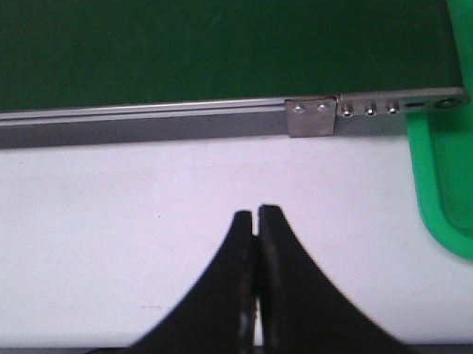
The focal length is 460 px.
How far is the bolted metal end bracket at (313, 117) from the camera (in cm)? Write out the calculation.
Real size: about 3.3 cm
Edge pixels: (286, 117), (335, 117)
Size in the image = 335 - 286 = 49 px
Distance from the camera = focal length * real size / size in the image = 460 * 3.3 / 49 = 31.0 cm
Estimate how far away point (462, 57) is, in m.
0.362
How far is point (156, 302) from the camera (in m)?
0.315
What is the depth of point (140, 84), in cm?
30.5
